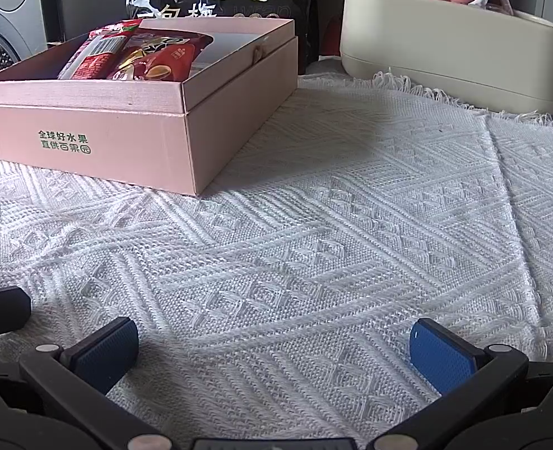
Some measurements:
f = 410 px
Find the depth of the white tablecloth located at 353,225.
0.21 m
Who's farther from the camera here, the surface at 102,109 or the surface at 263,38?
the surface at 263,38
Depth to the surface at 543,37, please.
0.30 m
How far into the scene is the surface at 478,115, counting from the camera?
0.34 m
Which is further into the scene, the surface at 250,54 or the surface at 423,261?
the surface at 250,54
More than 0.4 m between the camera and the surface at 278,67? (yes/no)
no
